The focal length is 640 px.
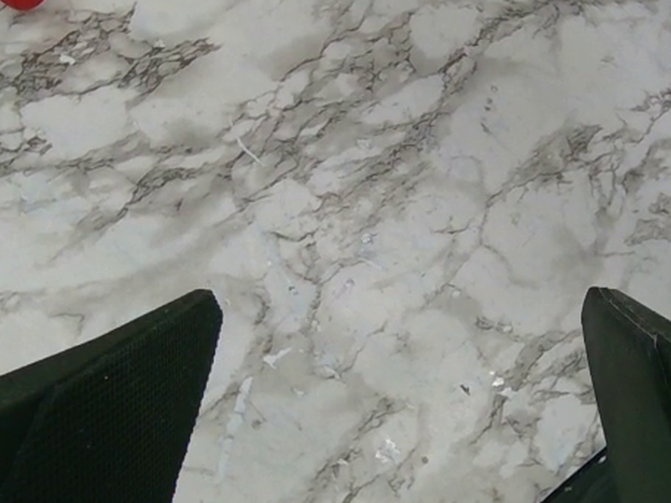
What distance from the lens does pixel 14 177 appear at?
393 mm

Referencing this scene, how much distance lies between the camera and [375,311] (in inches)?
16.81

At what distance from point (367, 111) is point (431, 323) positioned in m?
0.157

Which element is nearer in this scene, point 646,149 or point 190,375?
point 190,375

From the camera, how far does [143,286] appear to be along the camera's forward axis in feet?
1.303

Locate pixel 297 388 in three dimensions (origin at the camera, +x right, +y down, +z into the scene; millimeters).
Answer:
(-22, 84, 405)

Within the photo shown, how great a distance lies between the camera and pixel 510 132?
48.3cm

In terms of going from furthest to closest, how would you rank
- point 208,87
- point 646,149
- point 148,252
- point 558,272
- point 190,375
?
1. point 646,149
2. point 558,272
3. point 208,87
4. point 148,252
5. point 190,375

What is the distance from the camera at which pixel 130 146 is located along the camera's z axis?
412mm

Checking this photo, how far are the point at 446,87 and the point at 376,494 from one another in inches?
11.45

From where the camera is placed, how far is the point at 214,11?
0.444 meters

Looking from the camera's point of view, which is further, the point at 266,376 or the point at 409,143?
the point at 409,143

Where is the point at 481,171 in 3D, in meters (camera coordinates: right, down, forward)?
(0.110, -0.060, 0.469)

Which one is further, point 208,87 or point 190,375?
point 208,87

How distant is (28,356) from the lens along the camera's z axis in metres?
0.376

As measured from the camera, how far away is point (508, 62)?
1.628 ft

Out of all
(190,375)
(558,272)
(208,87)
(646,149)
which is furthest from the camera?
(646,149)

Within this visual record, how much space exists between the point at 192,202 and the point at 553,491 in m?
0.310

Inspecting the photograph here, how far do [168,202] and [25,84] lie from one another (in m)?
0.107

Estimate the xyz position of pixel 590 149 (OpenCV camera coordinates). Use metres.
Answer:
(0.209, -0.084, 0.498)

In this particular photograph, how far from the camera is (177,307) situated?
13.5 centimetres

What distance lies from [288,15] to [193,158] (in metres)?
0.127

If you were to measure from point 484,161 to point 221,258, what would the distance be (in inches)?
8.04
